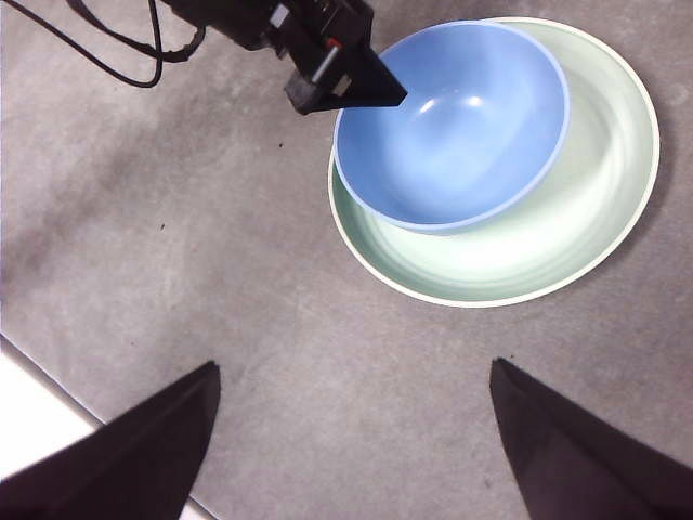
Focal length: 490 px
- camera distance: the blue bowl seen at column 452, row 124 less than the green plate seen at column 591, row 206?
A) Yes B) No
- B
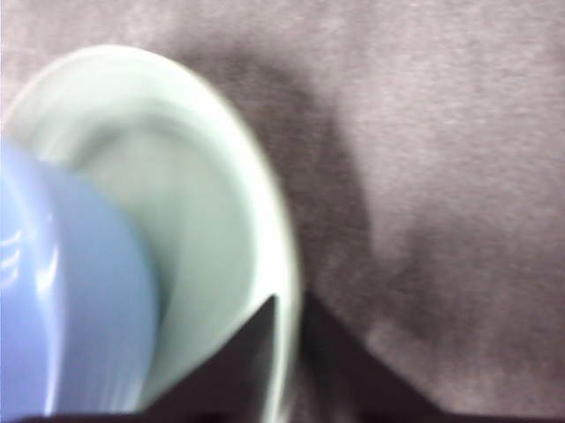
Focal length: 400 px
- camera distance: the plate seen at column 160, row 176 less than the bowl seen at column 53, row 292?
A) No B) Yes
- A
